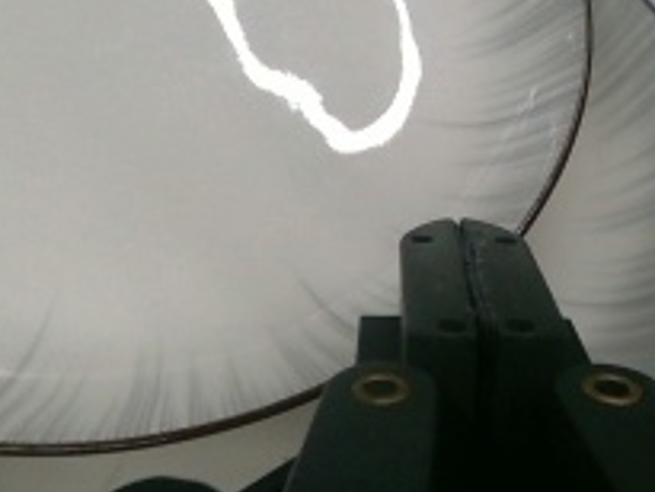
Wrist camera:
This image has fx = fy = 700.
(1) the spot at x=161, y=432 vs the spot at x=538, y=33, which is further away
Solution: the spot at x=538, y=33
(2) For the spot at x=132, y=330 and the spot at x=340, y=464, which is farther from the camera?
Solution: the spot at x=132, y=330
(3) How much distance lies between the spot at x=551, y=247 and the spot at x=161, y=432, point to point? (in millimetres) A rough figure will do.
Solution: about 80 mm
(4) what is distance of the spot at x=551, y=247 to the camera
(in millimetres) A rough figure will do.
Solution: about 136 mm
